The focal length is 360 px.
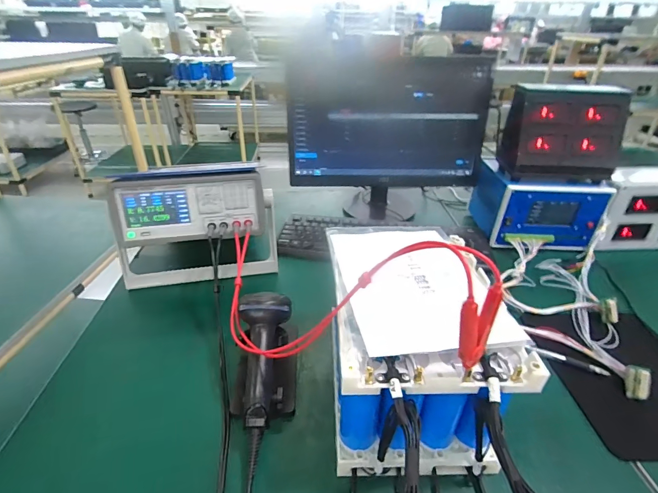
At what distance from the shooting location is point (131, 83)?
2.323m

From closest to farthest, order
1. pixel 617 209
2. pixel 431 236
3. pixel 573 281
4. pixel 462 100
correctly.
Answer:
pixel 431 236
pixel 573 281
pixel 617 209
pixel 462 100

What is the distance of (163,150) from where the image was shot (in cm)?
246.9

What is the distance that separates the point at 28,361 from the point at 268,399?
93.3cm

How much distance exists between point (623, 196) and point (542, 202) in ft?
0.463

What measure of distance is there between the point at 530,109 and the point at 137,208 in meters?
0.702

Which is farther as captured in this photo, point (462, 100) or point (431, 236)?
point (462, 100)

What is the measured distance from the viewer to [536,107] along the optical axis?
0.648 metres

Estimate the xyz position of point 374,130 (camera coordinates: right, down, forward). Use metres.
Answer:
(0.101, -0.259, 0.799)

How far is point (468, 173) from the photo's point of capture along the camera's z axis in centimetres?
82.7

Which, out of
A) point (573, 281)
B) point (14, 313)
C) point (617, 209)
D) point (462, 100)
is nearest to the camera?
point (573, 281)

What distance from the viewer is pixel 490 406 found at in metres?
0.296

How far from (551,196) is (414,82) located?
0.395 m

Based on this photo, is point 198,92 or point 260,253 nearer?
point 260,253

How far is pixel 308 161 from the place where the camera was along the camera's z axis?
0.822 metres

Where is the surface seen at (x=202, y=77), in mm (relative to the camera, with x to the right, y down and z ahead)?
(-856, -1141, 2423)

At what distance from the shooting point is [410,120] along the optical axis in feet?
2.537

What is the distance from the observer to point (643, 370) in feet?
1.496

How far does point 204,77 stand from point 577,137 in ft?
7.838

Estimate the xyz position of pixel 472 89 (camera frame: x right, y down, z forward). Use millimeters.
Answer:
(306, -335, 765)

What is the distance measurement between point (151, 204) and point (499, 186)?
25.71 inches

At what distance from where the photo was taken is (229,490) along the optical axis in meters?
0.366
